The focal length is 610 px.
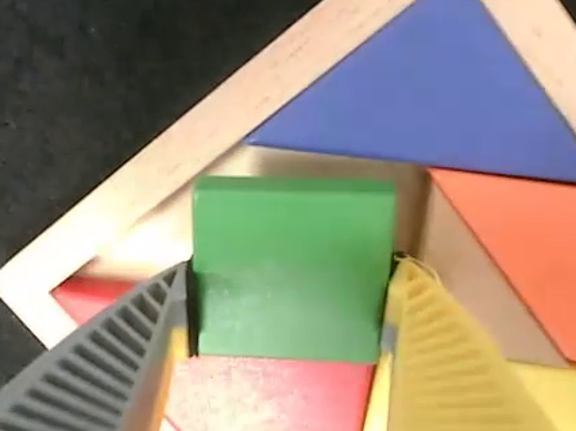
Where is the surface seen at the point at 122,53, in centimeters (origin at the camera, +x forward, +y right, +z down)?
(12.5, -3.5, -3.4)

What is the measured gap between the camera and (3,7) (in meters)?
0.122

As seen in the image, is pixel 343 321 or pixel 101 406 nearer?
pixel 101 406

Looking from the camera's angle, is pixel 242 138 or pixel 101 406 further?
pixel 242 138

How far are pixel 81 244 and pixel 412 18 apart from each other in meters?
0.086

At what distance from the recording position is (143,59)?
126 millimetres

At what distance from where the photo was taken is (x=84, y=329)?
0.101 metres

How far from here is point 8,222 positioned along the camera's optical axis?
0.136 m

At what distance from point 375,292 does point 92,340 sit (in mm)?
56

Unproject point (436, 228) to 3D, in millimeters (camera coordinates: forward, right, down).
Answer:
(136, 32, 3)

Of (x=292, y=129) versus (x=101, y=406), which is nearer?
(x=101, y=406)

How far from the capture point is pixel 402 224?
0.136m

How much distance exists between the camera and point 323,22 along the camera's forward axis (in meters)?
0.123

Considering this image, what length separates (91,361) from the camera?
0.096 metres

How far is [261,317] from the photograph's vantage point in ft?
0.416

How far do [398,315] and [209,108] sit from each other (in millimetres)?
56

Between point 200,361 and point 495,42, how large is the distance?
0.094 metres

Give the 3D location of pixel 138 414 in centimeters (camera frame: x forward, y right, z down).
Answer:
(9.1, -2.2, 3.0)

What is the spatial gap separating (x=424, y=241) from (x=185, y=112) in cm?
5.9

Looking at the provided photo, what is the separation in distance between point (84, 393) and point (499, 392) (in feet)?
0.198

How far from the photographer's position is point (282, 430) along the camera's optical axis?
5.93 inches
